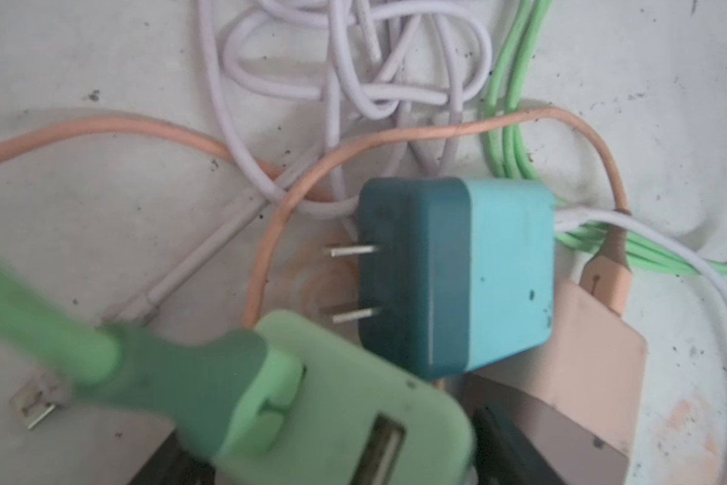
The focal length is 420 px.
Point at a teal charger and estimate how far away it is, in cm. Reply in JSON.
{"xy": [458, 263], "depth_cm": 8.9}
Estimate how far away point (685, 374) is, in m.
0.160
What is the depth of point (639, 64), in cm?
18.0
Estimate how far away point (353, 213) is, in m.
0.118
